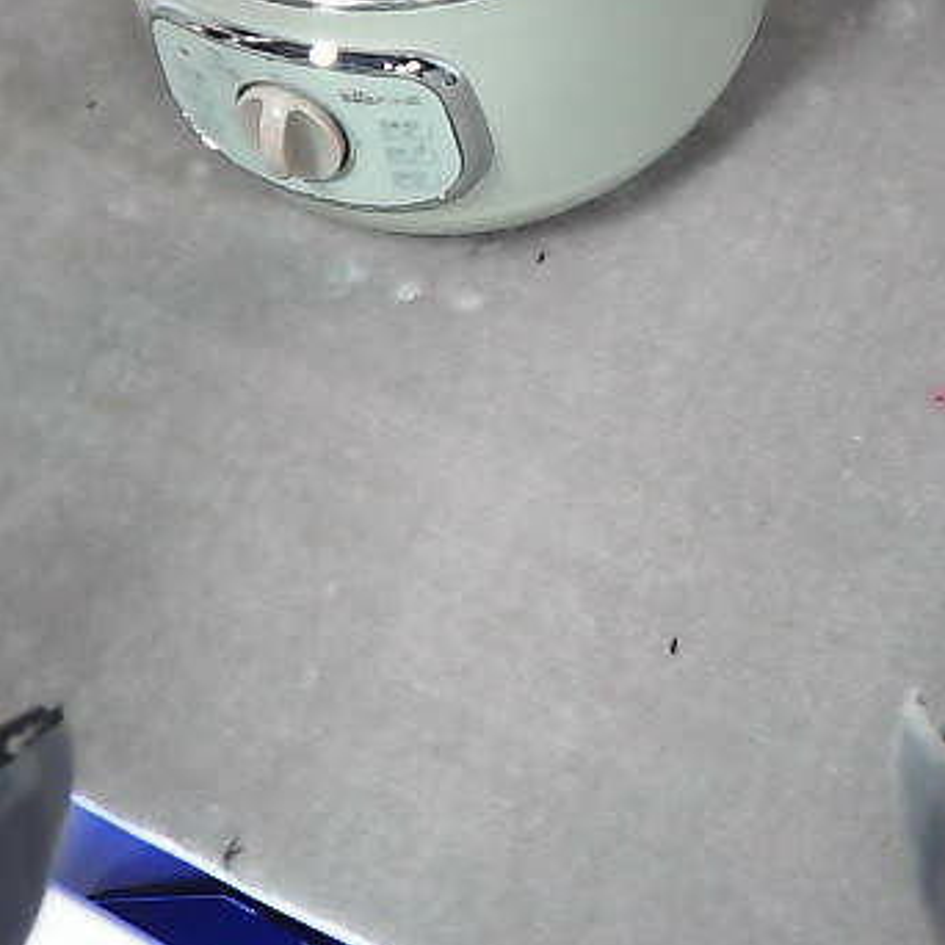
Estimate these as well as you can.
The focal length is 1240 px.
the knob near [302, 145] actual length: 4 centimeters
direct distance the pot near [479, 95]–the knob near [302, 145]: 6 centimeters
